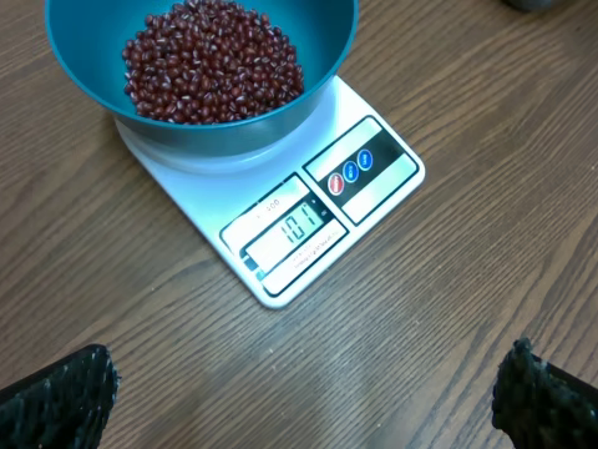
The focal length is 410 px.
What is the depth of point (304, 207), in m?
0.27
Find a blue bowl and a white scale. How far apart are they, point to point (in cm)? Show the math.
Blue bowl: pixel (91, 25), depth ≈ 24.0 cm
White scale: pixel (282, 203), depth ≈ 26.9 cm
Difference in the image plane ≈ 15.4 cm
Depth difference = 26.9 - 24.0 = 2.9 cm
Distance = √(difference in the image plane² + depth difference²) = √(15.4² + 2.9²) = 15.7 cm
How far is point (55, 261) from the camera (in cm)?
26.6
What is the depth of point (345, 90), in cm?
30.0
